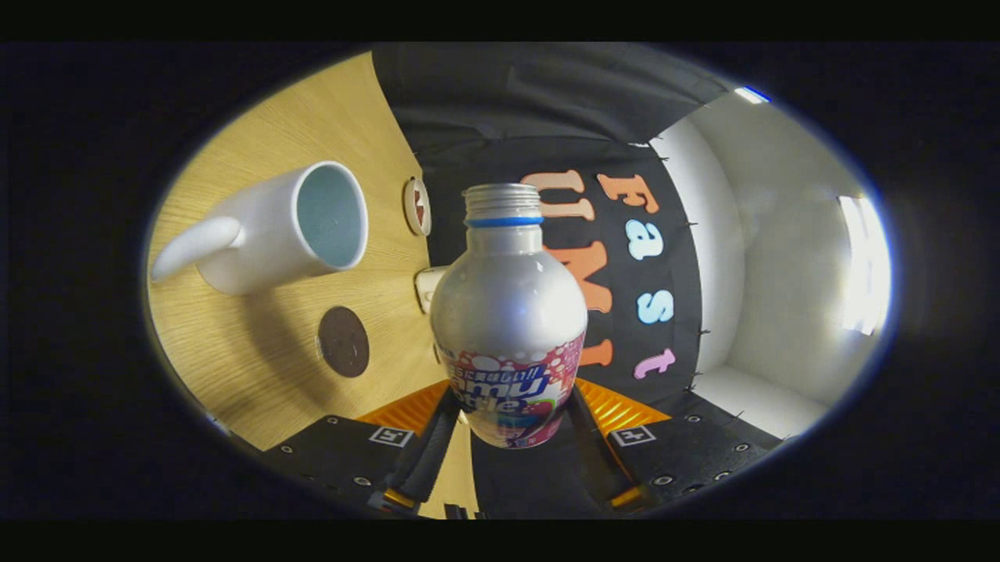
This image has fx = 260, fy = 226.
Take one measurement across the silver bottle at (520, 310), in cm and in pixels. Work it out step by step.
Real span ≈ 6.1 cm
Edges: (436, 339), (579, 290)
Span in pixels = √((579 − 436)² + (339 − 290)²) = 151 px
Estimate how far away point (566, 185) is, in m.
0.796
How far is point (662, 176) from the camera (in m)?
0.823
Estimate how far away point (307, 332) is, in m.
0.175
